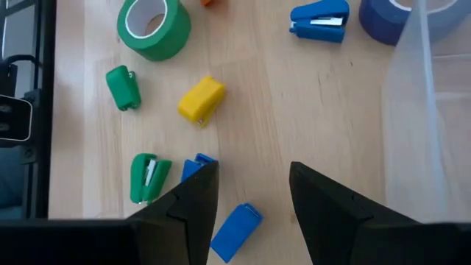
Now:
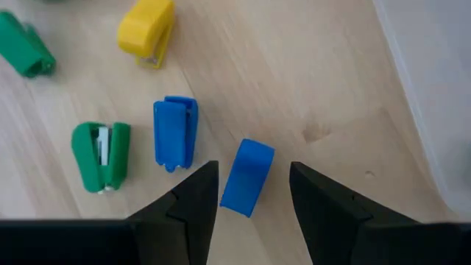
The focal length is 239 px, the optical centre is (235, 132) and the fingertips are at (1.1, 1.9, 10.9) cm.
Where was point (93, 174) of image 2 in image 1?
[137, 190]
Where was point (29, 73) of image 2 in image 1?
[122, 107]
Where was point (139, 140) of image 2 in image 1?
[174, 173]
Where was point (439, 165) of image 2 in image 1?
out of view
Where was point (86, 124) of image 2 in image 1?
[143, 155]
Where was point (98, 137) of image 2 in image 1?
[148, 166]
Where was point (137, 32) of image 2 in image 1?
[193, 104]
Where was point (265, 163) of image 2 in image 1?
[252, 224]
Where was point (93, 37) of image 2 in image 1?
[168, 92]
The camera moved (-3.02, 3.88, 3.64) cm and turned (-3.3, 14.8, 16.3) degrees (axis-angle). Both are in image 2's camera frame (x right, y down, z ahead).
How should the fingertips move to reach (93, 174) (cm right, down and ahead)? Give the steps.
Same point in image 1: (137, 190)
Lens distortion: small
Corrected for the turn = (137, 190) rotated by (3.3, -14.8, -16.3) degrees = (80, 221)
Parallax in y = 221 - 174 = 47 px
Pixels from centre = 221 - 132 = 89 px
Depth = (focal length * move down - pixels from centre * move ahead) / parallax = (239 * 3.88 - 89 * 3.64) / 47 = (927.32 - 323.96) / 47 = 603.36 / 47 = 12.8 cm
Right of the camera = (x - centre x) * depth / focal length = (93 - 235) * 12.8 / 239 = -7.6 cm
Down from the camera = (y - centre y) * depth / focal length = (174 - 132) * 12.8 / 239 = 2.2 cm
From the fingertips = (right, down, depth) - fingertips = (-7.6, 2.2, 12.8) - (1.1, 1.9, 10.9) = (-8.7, 0.3, 1.9) cm
Would closing now pinch that exact spot? no
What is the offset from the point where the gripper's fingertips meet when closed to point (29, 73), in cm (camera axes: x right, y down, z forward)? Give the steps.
Same point in image 1: (122, 107)
Lens distortion: small
Corrected for the turn = (122, 107) rotated by (3.3, -14.8, -16.3) degrees = (28, 136)
Parallax in y = 136 - 73 = 63 px
Pixels from centre = 136 - 132 = 4 px
Depth = (focal length * move down - pixels from centre * move ahead) / parallax = (239 * 3.88 - 4 * 3.64) / 63 = (927.32 - 14.56) / 63 = 912.76 / 63 = 14.5 cm
Right of the camera ~ -12.7 cm
Down from the camera ~ -3.7 cm
From the fingertips = (right, down, depth) - fingertips = (-12.7, -3.7, 14.5) - (1.1, 1.9, 10.9) = (-13.8, -5.6, 3.6) cm
Would closing now pinch that exact spot? no
